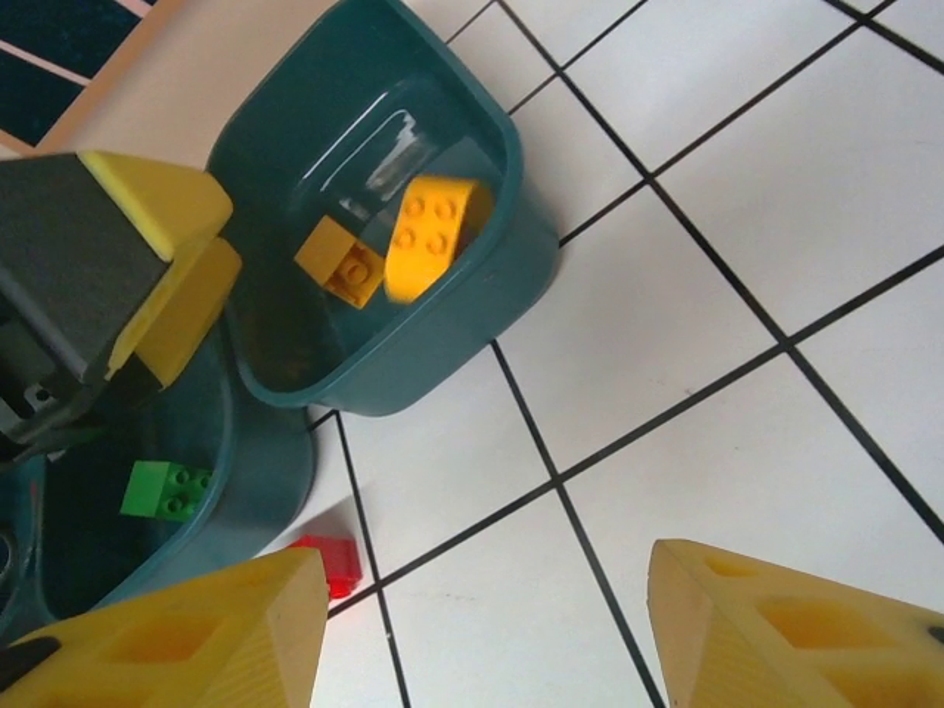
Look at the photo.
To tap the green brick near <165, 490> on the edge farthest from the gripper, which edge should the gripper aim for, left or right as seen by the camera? left
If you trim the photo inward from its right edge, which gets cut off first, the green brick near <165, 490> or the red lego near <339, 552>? the red lego
